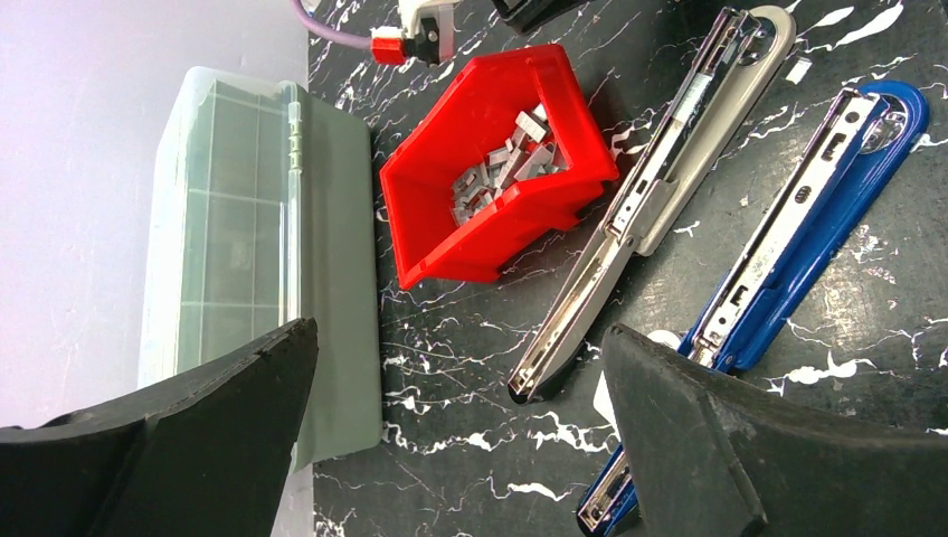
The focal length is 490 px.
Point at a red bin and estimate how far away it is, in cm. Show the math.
Pixel: (518, 78)
Opposite edges: (447, 90), (519, 250)
Apparent span = sqrt((519 - 447)^2 + (250 - 90)^2) = 175 px
True span: about 13.4 cm
Distance = focal length * true span / apparent span = 490 * 13.4 / 175 = 37.5 cm
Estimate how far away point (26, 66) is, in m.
0.58
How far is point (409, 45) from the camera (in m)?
0.28
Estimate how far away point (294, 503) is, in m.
0.64
